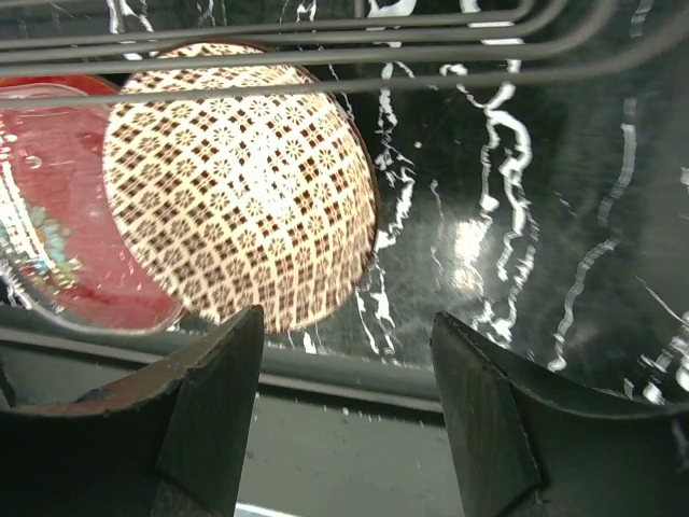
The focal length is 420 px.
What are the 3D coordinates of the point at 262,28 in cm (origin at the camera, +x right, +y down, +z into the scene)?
(-4.0, -10.8, 19.2)

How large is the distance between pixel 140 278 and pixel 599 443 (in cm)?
26.6

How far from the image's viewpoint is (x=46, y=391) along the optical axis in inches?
13.92

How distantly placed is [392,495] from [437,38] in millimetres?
287

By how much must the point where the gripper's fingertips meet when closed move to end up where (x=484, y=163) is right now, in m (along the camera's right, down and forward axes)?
(0.064, -0.065, 0.043)

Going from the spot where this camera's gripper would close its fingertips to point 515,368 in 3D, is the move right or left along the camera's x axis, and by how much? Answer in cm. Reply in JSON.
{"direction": "right", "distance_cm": 3.8}

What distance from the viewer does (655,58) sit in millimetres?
161

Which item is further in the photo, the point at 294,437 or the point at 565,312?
the point at 294,437

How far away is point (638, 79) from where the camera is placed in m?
0.165

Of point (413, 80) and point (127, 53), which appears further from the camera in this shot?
point (127, 53)

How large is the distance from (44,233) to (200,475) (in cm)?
25.1

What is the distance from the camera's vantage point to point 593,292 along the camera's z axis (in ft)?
0.670

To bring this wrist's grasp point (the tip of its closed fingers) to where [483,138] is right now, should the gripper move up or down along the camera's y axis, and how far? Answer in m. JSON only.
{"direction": "up", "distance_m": 0.075}

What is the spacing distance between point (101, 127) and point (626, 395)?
31.3 cm

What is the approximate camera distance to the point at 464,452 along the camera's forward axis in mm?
106

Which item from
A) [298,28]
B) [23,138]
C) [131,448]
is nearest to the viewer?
[131,448]

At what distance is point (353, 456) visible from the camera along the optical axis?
29.1 centimetres

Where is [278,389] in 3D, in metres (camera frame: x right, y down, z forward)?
(-0.048, 0.087, 0.289)

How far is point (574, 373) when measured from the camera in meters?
0.225

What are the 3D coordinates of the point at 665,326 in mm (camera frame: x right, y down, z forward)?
(154, 31, 202)

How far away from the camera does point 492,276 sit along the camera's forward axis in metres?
0.214

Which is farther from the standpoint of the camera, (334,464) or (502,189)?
(334,464)

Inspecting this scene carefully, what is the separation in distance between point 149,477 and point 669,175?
0.212 meters

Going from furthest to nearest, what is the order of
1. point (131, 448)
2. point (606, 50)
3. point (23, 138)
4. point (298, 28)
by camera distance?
point (23, 138) > point (298, 28) > point (606, 50) > point (131, 448)

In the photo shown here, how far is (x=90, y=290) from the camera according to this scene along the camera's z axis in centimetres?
27.3

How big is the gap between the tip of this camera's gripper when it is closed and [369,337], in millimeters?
104

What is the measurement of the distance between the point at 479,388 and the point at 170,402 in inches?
2.49
